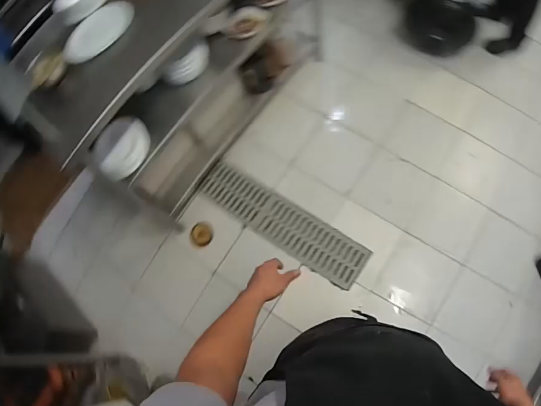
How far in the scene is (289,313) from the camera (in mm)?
1413

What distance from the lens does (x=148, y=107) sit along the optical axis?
4.345 ft

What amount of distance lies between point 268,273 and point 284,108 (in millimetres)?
1116

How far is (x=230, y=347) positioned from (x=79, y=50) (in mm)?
886

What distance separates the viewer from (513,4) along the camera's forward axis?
1.270 metres

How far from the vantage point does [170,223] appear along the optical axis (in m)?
1.559

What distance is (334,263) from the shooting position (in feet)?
4.896

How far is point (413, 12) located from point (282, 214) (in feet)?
3.551

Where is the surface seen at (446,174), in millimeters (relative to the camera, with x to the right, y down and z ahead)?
(780, -128, 1526)

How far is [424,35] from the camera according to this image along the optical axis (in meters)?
1.545

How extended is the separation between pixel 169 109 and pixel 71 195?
0.799 meters

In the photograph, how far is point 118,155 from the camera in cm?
111.6

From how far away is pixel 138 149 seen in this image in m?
1.159

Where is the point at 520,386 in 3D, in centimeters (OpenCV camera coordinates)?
(44.5, 35.8, 51.9)

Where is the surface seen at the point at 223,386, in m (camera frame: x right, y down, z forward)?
(-0.067, 0.218, 0.410)

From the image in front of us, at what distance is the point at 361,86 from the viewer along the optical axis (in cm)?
165.7
